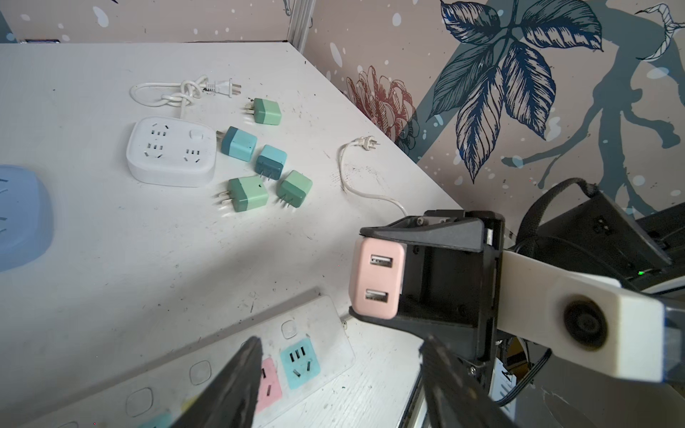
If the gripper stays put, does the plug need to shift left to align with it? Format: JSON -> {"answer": true}
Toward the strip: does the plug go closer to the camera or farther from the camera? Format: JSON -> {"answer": "farther"}
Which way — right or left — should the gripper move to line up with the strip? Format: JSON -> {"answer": "left"}
